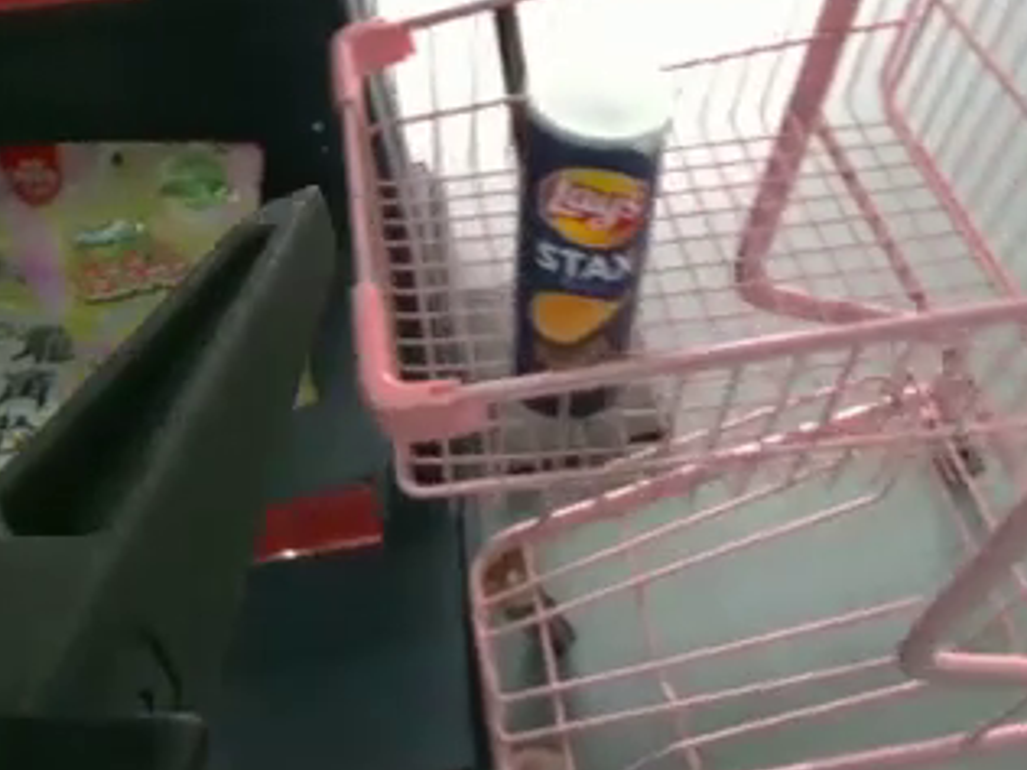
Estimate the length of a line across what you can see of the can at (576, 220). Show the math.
Real size ~ 6.2 cm
Opposite edges: (523, 219), (653, 222)
Size in the image = sqrt((653 - 523)**2 + (222 - 219)**2) = 130 px
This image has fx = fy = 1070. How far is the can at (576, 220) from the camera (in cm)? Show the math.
Depth = focal length * real size / size in the image = 1070 * 6.2 / 130 = 51.0 cm
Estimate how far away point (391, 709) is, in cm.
97.6
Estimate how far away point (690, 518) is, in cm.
121.3
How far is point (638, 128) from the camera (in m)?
0.467
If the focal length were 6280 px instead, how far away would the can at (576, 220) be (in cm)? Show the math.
Depth = focal length * real size / size in the image = 6280 * 6.2 / 130 = 299.5 cm
